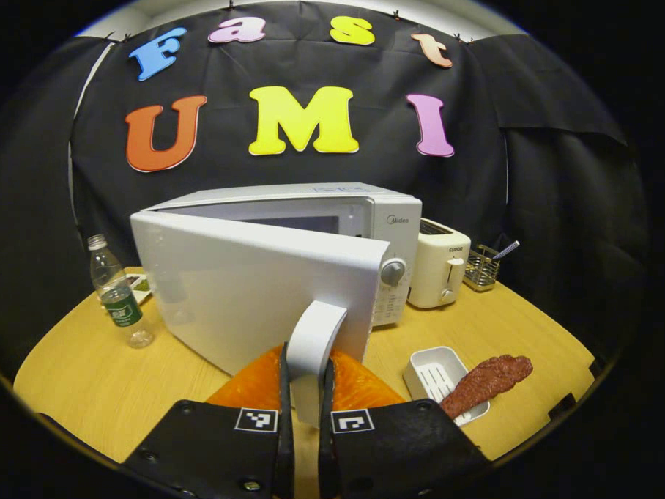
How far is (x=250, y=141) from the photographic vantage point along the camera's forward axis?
24.16 inches

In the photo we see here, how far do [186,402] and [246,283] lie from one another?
0.101m

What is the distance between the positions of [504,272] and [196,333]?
112.8cm

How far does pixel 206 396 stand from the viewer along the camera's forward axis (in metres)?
0.210

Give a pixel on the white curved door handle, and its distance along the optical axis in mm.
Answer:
(313, 341), 111 mm

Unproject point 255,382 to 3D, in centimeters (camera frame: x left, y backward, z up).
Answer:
(3.5, -9.1, -7.3)

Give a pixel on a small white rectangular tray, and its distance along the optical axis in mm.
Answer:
(433, 369), 268 mm

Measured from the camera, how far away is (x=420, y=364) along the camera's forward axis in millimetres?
273

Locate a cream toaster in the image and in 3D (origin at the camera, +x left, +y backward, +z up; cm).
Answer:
(439,273), at (-19.6, -39.6, -4.9)

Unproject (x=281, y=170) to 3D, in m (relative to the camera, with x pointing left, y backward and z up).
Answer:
(0.152, -0.667, 0.277)

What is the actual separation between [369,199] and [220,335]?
252 millimetres

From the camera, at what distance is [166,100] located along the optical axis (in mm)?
468

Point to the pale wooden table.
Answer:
[85,385]

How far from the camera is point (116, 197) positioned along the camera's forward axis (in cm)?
50.0

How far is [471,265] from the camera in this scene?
514mm

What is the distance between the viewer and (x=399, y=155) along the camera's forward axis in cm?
72.7

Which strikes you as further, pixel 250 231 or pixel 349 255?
pixel 250 231

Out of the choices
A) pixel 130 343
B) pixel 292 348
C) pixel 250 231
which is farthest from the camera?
pixel 130 343

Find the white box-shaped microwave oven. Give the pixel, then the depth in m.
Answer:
(357,223), 0.316 m

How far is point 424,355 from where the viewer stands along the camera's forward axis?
27.1cm

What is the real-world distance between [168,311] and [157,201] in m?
0.520

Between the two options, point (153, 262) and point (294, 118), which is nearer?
point (153, 262)
